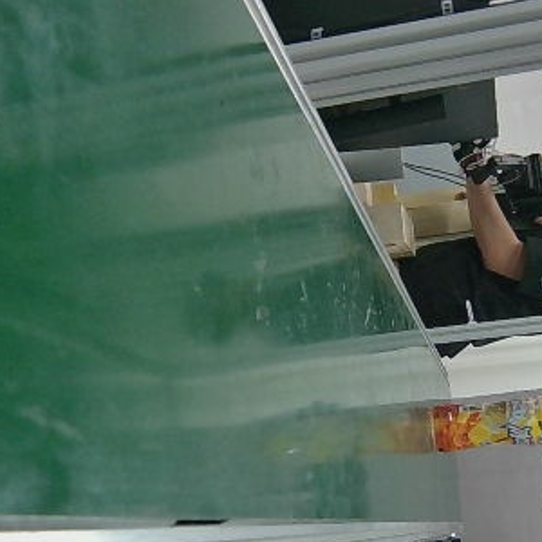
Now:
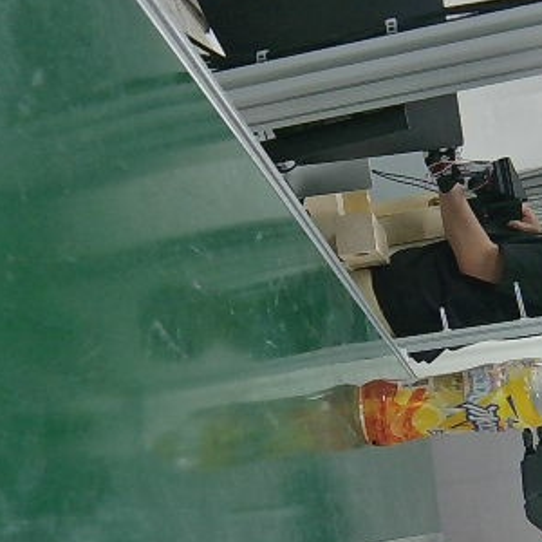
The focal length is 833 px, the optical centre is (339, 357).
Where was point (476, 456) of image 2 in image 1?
[498, 448]
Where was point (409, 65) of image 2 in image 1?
[462, 47]
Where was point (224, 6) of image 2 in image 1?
out of view
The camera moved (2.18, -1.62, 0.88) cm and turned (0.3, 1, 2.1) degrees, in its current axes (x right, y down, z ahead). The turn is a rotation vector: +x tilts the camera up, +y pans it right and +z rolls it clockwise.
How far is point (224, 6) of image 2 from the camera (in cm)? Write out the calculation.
Match in image 1: out of view, so can't triangulate
Depth by eye ≈ 109.2 cm
